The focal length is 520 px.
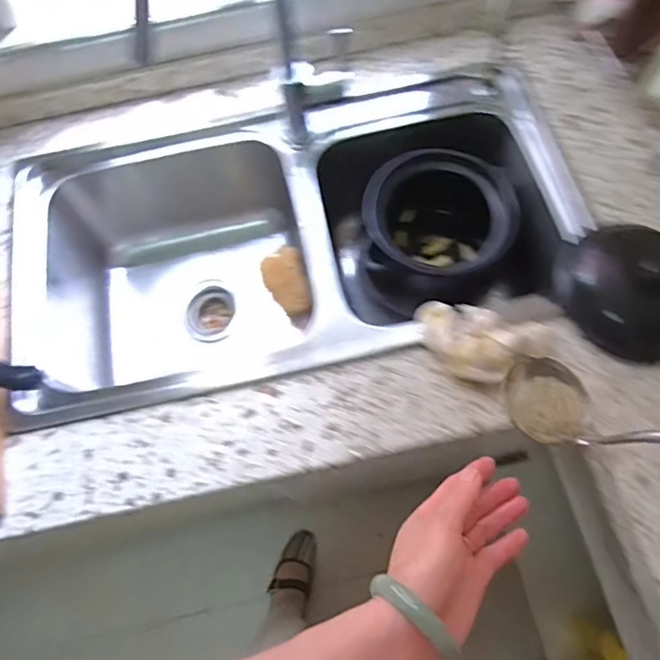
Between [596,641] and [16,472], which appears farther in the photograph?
[596,641]

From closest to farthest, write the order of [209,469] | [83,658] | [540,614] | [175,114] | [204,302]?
[209,469]
[175,114]
[204,302]
[540,614]
[83,658]

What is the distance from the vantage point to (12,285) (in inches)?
26.25

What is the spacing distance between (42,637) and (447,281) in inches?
48.40

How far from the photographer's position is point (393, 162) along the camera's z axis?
2.465ft

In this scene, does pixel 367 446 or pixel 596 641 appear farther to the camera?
pixel 596 641

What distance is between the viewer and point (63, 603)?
1.243 m

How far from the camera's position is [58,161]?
2.390 ft

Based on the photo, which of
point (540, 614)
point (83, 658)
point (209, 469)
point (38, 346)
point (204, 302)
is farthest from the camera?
point (83, 658)

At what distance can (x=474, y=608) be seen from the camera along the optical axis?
14.16 inches

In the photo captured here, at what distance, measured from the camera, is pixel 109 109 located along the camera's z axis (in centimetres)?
76.6

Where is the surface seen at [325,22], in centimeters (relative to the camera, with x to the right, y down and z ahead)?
(-0.7, -42.7, 70.8)

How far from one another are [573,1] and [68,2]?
0.723 metres

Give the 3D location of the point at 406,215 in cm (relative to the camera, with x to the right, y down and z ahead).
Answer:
(12.7, -19.2, 87.1)

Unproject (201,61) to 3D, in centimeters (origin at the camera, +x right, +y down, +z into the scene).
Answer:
(-18.5, -38.7, 73.2)

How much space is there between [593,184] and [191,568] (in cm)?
119.8

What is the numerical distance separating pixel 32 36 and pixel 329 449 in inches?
27.81

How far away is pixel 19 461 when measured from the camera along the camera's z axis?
58.6 centimetres

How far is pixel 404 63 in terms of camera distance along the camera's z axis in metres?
0.774

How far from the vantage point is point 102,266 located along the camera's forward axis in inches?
33.47

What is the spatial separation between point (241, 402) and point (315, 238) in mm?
234

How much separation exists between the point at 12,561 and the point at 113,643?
30.6cm

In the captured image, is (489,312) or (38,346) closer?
(489,312)
